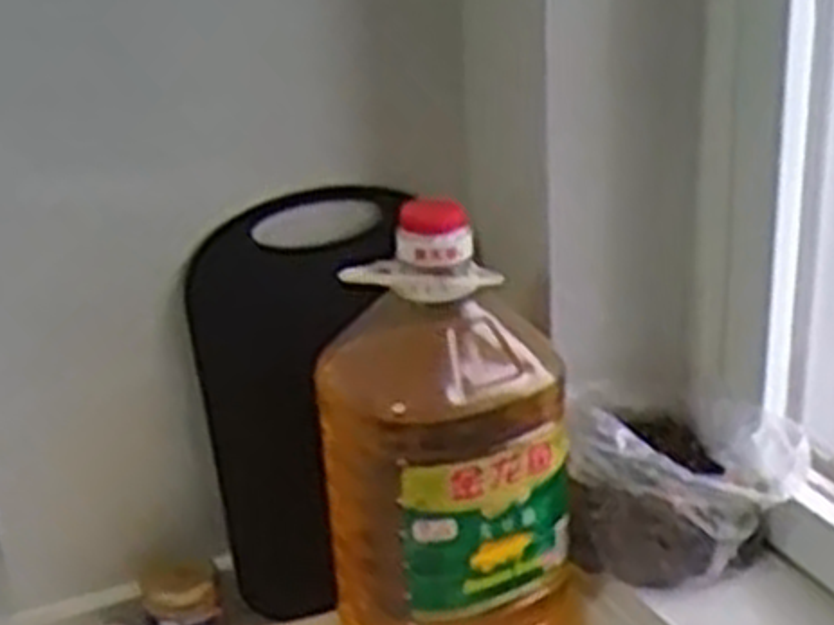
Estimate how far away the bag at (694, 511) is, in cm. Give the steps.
Edges: (568, 468), (810, 468)
Real span: about 17.4 cm
Span in the image = 810 - 568 = 242 px
Focal length: about 1420 px
Distance = focal length * real span / span in the image = 1420 * 17.4 / 242 = 102.1 cm
